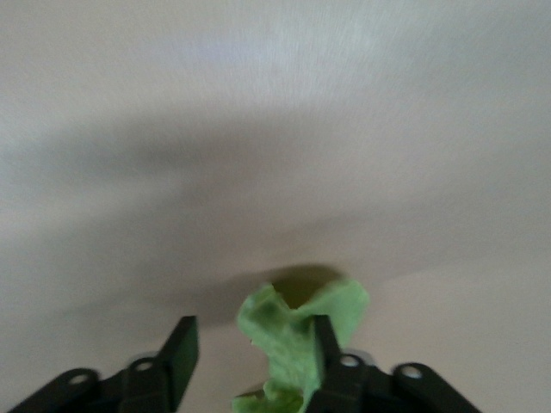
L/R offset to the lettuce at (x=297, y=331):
right by 21 millimeters
